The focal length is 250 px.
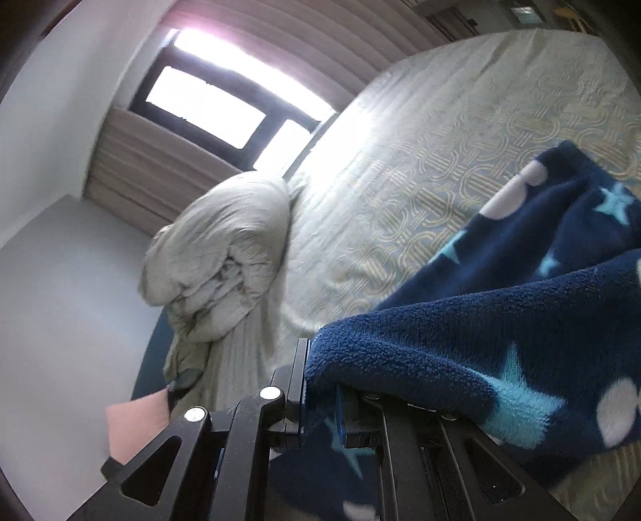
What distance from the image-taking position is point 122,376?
1036 millimetres

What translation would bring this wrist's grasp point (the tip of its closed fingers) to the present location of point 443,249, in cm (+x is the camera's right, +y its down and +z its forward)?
(12.6, -6.9, 10.8)

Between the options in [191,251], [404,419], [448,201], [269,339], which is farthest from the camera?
[191,251]

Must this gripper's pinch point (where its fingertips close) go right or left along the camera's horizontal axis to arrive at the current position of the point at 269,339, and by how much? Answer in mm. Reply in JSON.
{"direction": "left", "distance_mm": 112}

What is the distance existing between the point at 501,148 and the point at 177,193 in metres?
2.22

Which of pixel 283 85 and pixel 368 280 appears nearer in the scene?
pixel 368 280

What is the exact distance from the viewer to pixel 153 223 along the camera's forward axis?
6.158 ft

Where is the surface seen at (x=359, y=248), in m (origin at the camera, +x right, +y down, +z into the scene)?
(0.058, -0.049, 0.376)

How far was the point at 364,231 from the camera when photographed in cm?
39.0

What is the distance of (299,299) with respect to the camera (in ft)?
1.55

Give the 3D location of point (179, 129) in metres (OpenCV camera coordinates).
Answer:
(-1.244, -1.314, 1.598)

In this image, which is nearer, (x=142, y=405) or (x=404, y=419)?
(x=404, y=419)

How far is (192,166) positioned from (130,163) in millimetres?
656

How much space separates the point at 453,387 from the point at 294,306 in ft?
1.40

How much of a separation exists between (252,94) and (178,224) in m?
1.58

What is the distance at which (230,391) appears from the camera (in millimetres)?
560

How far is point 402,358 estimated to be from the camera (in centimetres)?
7.3

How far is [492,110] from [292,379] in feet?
1.37

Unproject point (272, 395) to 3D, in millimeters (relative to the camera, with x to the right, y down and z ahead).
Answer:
(-16, 38, 75)

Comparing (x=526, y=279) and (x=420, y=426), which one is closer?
(x=420, y=426)

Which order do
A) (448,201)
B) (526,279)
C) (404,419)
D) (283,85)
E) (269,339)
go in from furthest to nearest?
(283,85)
(269,339)
(448,201)
(526,279)
(404,419)

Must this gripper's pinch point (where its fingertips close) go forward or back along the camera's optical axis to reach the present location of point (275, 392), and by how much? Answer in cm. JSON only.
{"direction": "back", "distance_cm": 5.3}

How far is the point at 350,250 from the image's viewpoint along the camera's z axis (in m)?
0.40

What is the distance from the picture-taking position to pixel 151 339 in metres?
1.22

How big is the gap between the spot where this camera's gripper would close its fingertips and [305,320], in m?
0.29

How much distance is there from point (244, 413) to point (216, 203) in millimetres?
785

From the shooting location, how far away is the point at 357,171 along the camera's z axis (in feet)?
1.74
